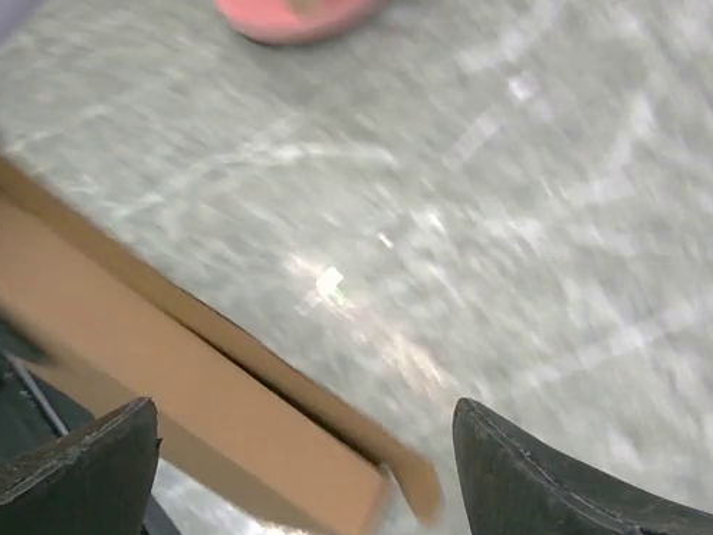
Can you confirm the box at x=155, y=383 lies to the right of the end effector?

Nope

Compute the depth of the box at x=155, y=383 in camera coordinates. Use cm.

The camera is 20.1 cm from the box at x=155, y=383.

